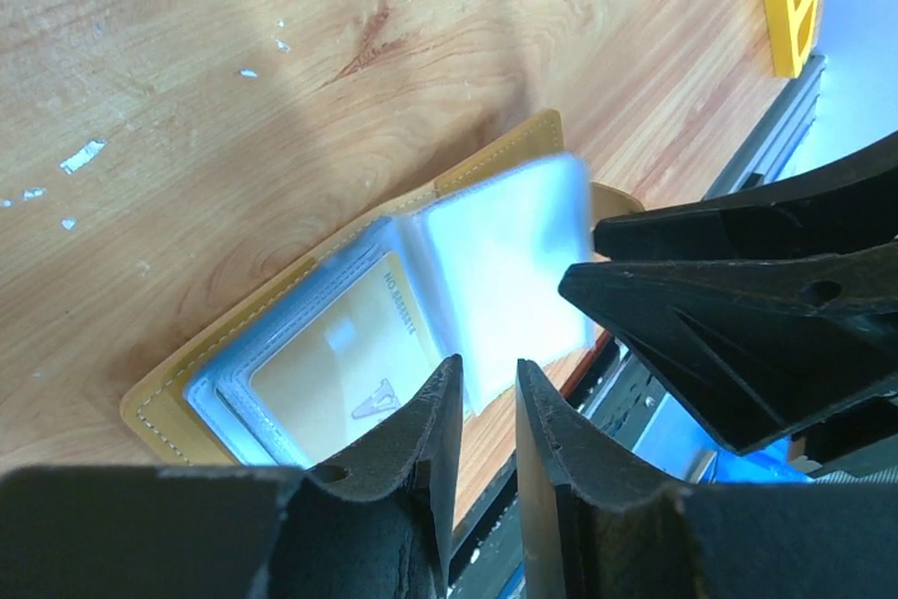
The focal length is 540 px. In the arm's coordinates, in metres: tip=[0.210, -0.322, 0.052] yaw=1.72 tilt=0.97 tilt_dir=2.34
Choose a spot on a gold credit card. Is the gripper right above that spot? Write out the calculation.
Gold credit card: at (346, 373)
Going straight down, the gripper lands at: (407, 333)
Error right in the image ≈ -0.024 m
Error up in the image ≈ -0.004 m
Image right, in the arm's axes = (cos(yaw), sin(yaw)) = (cos(1.72), sin(1.72)) = (-0.149, 0.989)
Image up, in the arm's axes = (-sin(yaw), cos(yaw)) = (-0.989, -0.149)
Move = error right × image right + error up × image up = -0.024 × (-0.149, 0.989) + (-0.004) × (-0.989, -0.149) = (0.008, -0.023) m
Goal = tip + move = (0.210, -0.322) + (0.008, -0.023) = (0.218, -0.345) m
Length of the move = √(0.008² + (-0.023)²) = 0.024 m
Lined up (within 0.02 m)? 0.024 ≥ 0.02, so no
